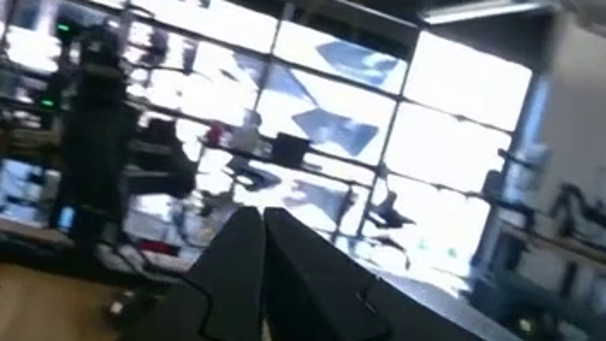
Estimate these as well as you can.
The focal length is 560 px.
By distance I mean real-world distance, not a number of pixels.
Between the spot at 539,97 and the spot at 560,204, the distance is 1.0 m.
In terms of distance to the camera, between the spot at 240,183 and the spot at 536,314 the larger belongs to the spot at 240,183.
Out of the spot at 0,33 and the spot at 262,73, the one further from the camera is the spot at 262,73.
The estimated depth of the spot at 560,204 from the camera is 4.8 m.
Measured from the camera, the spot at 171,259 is 0.9 m away.
